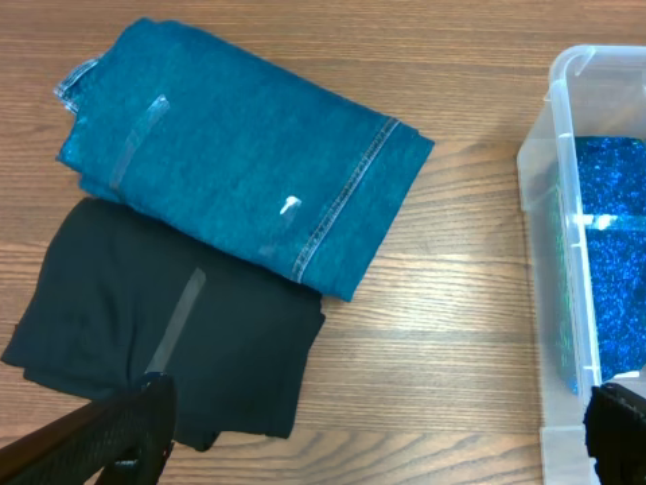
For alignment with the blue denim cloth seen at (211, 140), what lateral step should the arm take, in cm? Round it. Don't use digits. Left: fifteen centimetres.
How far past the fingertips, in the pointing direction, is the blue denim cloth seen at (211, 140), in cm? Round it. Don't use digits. Thirty-one centimetres.
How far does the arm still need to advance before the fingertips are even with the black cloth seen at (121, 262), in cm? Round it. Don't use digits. Twenty-five centimetres.
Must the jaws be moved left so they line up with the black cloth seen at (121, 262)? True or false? True.
